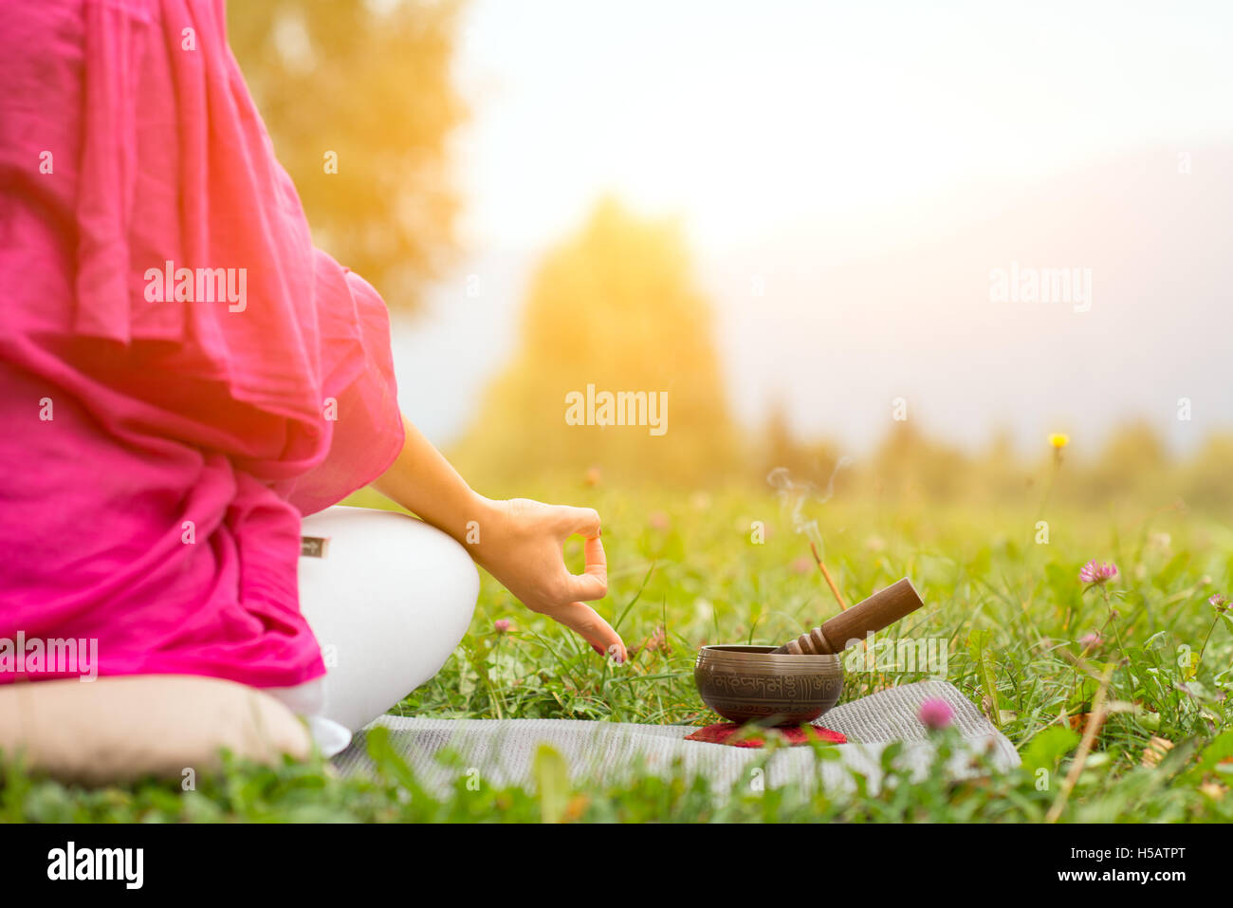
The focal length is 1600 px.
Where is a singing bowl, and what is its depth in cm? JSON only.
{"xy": [767, 684], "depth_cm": 135.5}
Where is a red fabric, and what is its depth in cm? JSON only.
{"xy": [759, 742], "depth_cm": 136.7}
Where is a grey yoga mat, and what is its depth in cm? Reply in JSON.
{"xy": [670, 746], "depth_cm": 133.1}
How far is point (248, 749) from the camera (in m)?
1.097
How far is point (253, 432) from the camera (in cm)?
116.5
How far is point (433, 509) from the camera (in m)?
1.371
